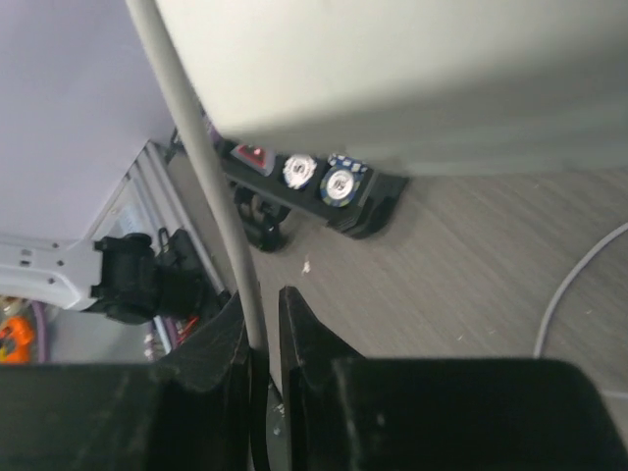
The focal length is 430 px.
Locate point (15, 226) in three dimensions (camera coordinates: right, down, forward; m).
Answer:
(-0.503, -0.016, 0.669)

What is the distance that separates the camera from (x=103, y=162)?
685 millimetres

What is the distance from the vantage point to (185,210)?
0.595m

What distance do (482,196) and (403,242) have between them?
0.075 metres

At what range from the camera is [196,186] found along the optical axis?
0.593 meters

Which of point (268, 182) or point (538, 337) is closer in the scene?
point (538, 337)

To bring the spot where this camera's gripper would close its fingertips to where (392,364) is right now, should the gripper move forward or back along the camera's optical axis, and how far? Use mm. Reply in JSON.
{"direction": "back", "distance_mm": 113}

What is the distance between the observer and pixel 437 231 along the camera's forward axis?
14.63 inches

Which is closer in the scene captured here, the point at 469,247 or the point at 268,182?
the point at 469,247

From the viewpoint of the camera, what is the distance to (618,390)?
27.8 cm

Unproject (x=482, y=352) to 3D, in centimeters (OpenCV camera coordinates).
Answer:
(12.5, 8.8, 32.9)

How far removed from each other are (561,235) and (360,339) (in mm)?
179

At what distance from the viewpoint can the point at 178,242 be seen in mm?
568

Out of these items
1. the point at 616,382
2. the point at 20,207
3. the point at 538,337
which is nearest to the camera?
the point at 616,382

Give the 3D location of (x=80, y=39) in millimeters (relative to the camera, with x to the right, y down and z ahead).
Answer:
(-316, -266, 549)

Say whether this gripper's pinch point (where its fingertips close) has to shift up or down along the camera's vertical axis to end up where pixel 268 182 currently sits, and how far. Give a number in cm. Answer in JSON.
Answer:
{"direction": "up", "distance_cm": 7.5}

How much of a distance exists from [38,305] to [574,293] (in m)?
0.879

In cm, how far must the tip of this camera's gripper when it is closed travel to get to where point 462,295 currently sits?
24.0

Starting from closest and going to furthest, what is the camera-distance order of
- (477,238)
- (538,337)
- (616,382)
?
(616,382) → (538,337) → (477,238)

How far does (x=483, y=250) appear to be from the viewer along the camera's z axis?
34.6 cm

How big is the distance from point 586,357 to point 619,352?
0.059ft

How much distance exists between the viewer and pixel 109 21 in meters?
0.552

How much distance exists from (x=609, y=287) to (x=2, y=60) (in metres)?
0.687

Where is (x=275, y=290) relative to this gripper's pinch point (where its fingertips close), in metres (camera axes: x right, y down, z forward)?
(-0.027, 0.041, 0.314)

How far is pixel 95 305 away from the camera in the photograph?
0.409 m

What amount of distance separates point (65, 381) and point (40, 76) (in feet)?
2.196

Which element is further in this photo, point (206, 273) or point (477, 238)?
point (206, 273)
